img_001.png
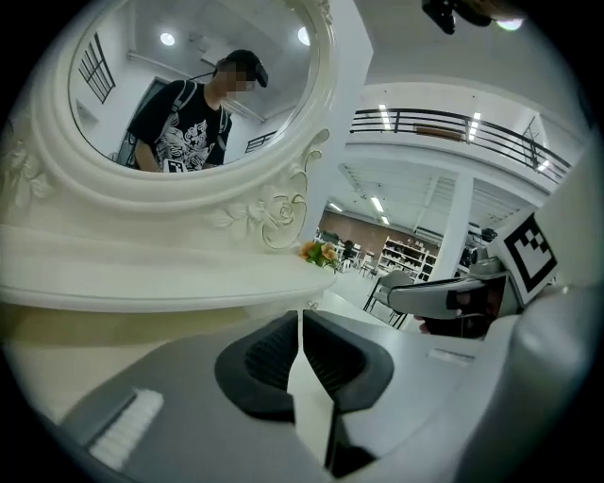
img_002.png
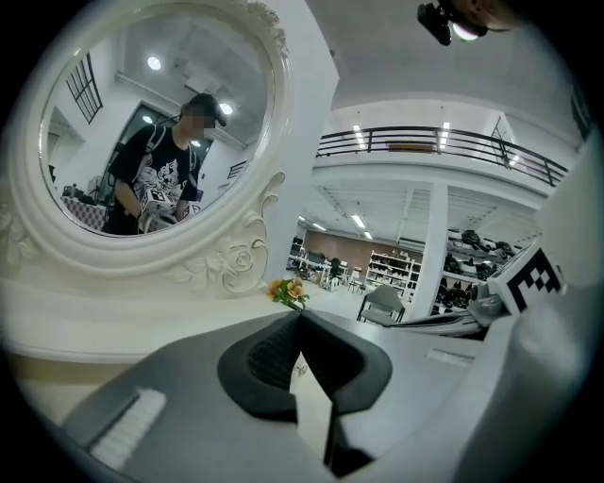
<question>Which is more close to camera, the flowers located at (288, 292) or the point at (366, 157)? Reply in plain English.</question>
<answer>That would be the flowers located at (288, 292).</answer>
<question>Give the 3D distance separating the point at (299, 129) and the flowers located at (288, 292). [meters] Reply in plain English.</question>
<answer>I'd say 0.453 metres.</answer>
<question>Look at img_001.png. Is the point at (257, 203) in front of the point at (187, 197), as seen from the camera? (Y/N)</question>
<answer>N.</answer>
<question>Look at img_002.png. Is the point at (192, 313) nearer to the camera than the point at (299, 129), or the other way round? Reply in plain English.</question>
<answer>Going with the point at (192, 313).</answer>
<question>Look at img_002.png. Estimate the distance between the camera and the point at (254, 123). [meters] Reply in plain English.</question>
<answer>0.251 metres from the camera.</answer>
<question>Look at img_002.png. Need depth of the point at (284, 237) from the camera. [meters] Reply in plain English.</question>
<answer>About 0.422 metres from the camera.</answer>
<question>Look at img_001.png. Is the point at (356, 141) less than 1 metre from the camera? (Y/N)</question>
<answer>N.</answer>
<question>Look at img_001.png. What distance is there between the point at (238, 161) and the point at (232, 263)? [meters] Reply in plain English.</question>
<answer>That's roughly 0.146 metres.</answer>
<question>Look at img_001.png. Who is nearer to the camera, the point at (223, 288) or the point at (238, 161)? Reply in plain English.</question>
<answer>The closer one is the point at (223, 288).</answer>
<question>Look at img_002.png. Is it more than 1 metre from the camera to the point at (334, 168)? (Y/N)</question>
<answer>Y.</answer>
